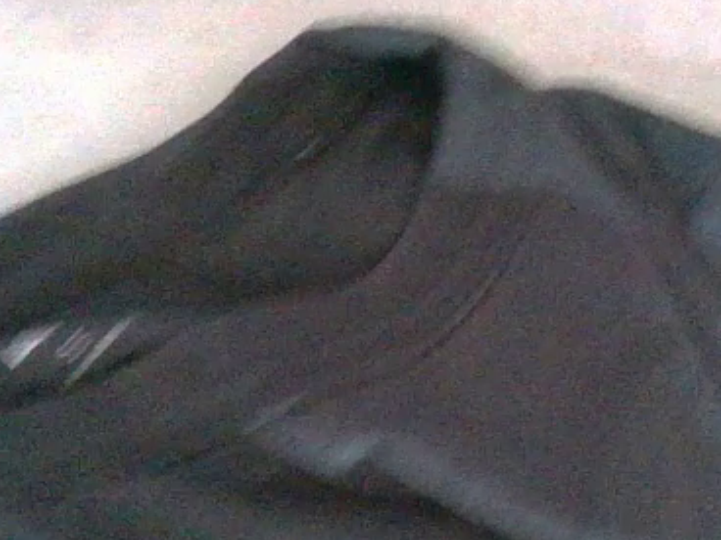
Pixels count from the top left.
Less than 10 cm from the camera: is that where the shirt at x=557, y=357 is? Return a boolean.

false

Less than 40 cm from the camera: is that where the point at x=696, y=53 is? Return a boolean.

true

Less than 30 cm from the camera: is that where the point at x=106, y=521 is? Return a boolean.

true

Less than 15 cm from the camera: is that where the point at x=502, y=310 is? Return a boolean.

false

